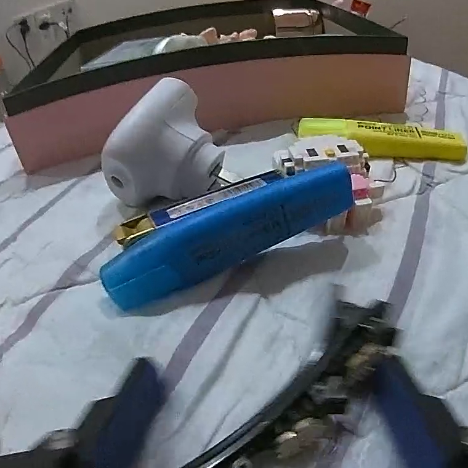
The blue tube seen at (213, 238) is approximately 2.4 centimetres in width.
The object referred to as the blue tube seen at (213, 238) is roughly 10.1 centimetres long.
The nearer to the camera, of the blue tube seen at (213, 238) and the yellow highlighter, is the blue tube.
